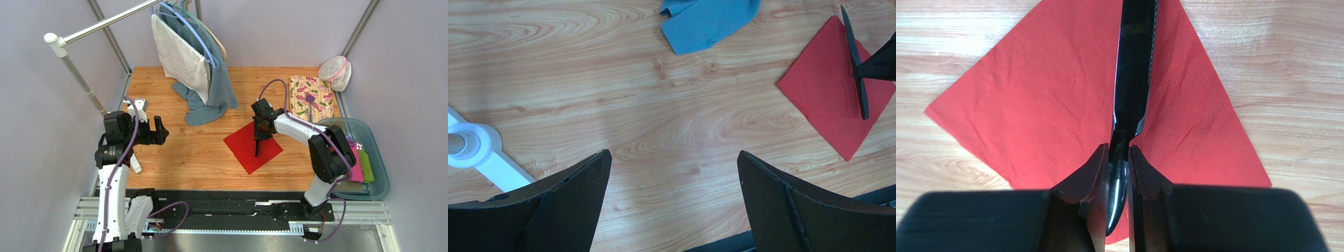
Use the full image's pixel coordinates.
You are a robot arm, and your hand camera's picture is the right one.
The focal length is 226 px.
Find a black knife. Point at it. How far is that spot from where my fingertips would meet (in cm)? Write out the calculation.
Where the fingertips would meet: pixel (1116, 151), depth ~ 14.9 cm
Black knife: pixel (1135, 63), depth ~ 12.4 cm
Ahead = object depth - fingertip depth = 12.4 - 14.9 = -2.5 cm
Right of the fingertips ~ 1.1 cm
Down from the fingertips ~ -5.1 cm
Distance = sqrt(ahead**2 + right**2 + down**2) = sqrt((-2.5)**2 + 1.1**2 + (-5.1)**2) = 5.8 cm
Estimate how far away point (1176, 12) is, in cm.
12.6
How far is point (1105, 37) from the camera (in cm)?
13.7
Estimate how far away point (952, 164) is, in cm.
20.9
